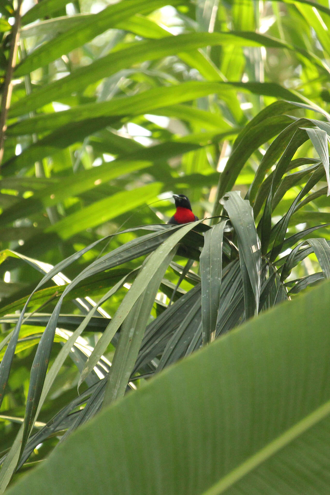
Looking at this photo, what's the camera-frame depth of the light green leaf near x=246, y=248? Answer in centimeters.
From the viewpoint of this photo, the light green leaf near x=246, y=248 is 117.9 cm away.
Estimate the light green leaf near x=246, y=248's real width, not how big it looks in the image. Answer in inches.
The real width of the light green leaf near x=246, y=248 is roughly 1.5 in.
